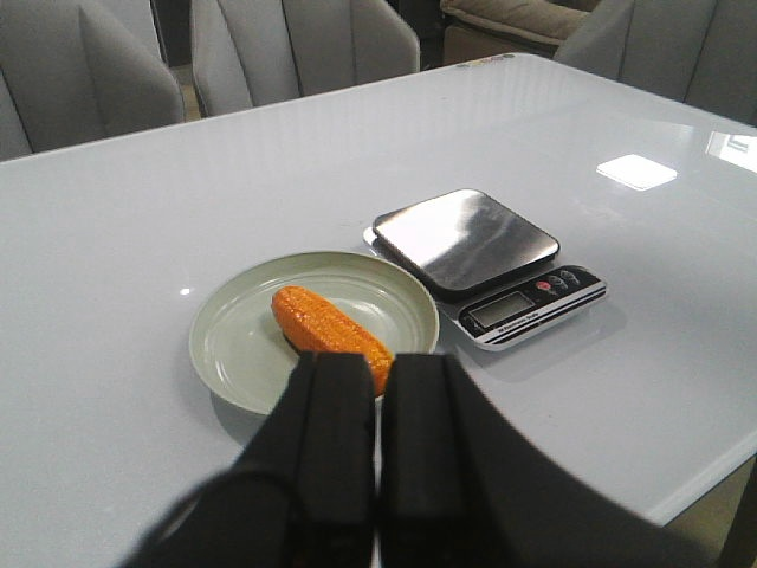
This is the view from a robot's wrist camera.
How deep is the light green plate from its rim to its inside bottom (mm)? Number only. 22
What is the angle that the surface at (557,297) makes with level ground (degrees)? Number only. 2
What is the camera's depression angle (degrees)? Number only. 38
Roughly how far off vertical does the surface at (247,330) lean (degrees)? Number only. 84
